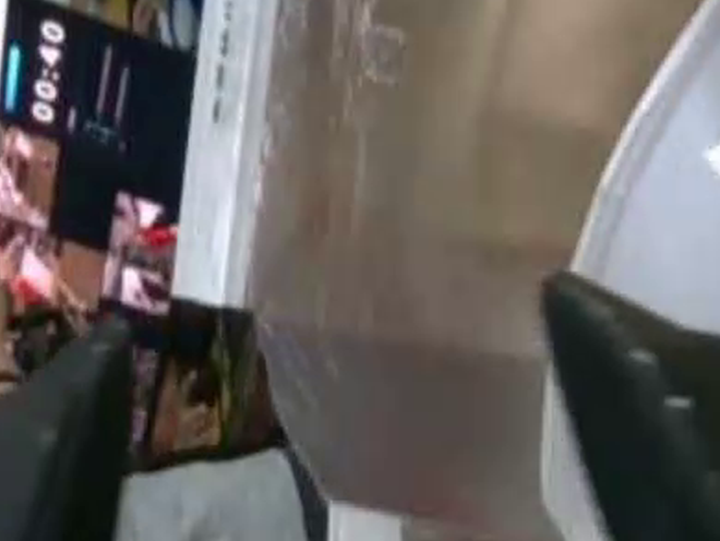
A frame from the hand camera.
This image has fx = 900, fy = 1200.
> Is point column 307, row 157 less than 700 millimetres away from where the picture was taken? Answer yes or no.
Yes.
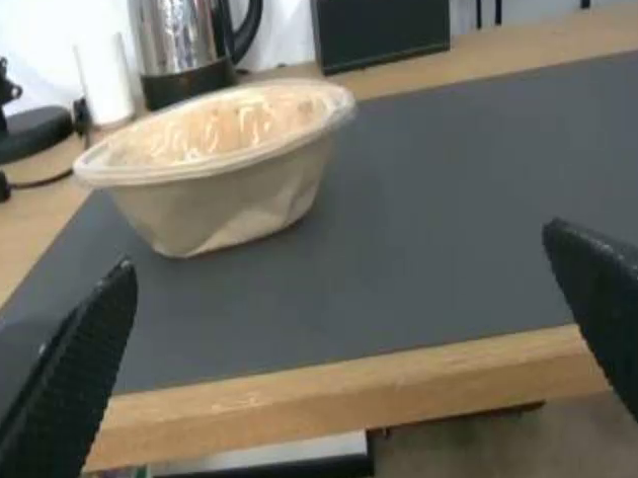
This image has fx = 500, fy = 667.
> Is point column 143, row 197 less than 400 millimetres away from where the picture was taken? Answer yes or no.
Yes.
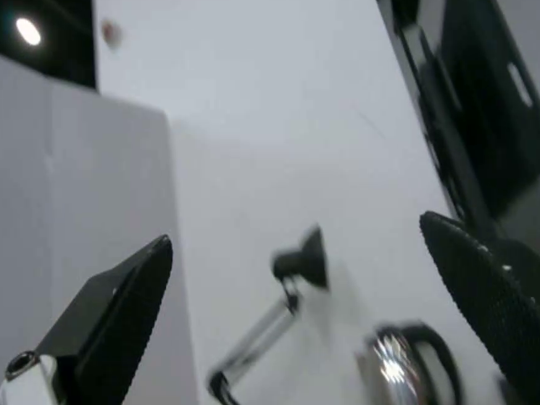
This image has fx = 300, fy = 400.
> Is point column 177, row 202 less than 2000 millimetres away from where the picture was taken? Answer yes or no.
Yes.
